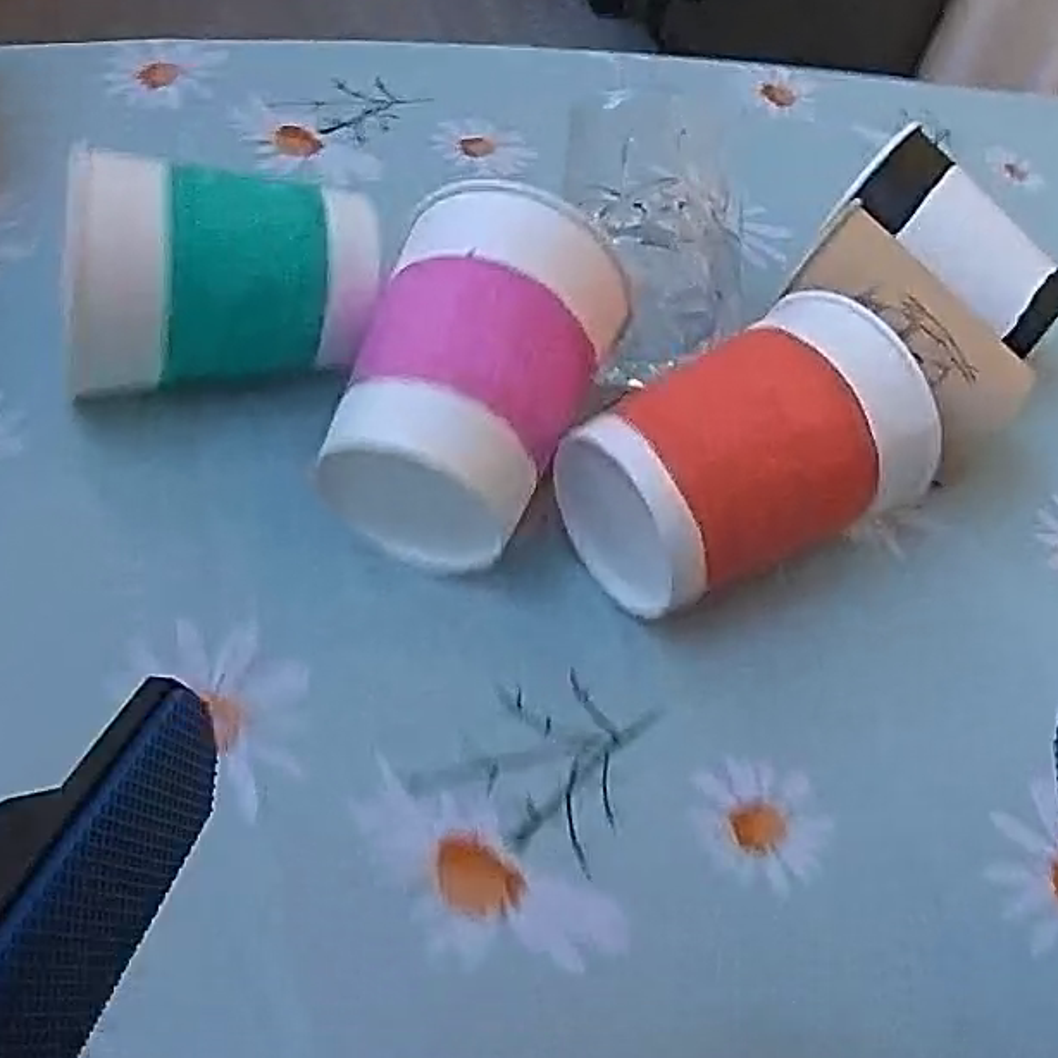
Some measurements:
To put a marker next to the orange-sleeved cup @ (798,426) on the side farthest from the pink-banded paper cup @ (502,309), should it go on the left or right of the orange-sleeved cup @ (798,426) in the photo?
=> right
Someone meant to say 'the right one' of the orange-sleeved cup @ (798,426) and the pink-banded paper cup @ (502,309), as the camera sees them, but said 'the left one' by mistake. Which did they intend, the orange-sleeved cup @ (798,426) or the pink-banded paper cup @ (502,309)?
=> the orange-sleeved cup
